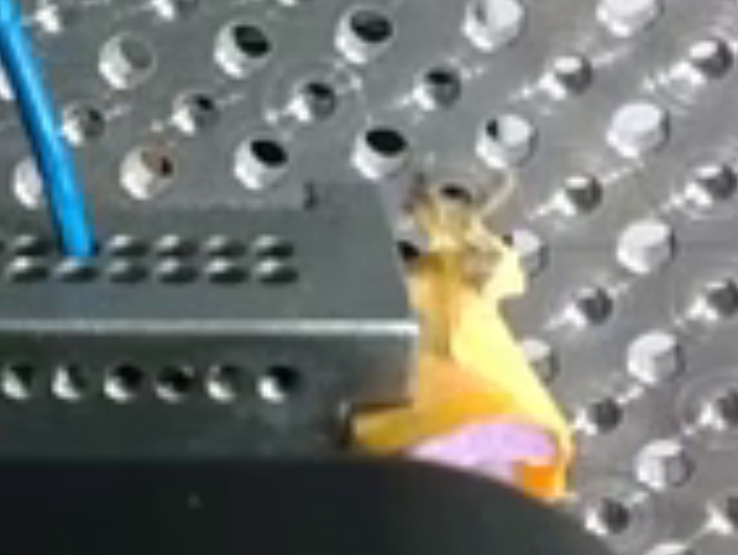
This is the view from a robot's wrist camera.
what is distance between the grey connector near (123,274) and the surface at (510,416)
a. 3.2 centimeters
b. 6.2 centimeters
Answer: a
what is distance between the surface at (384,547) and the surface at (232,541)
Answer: 0.8 centimeters.
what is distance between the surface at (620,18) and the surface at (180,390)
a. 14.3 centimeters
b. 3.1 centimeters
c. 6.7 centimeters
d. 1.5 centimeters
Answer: a
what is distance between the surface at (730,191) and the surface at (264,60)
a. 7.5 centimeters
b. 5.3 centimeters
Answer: a
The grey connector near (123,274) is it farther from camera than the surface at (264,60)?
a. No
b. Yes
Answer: a
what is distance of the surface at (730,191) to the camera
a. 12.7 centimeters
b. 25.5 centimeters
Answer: b
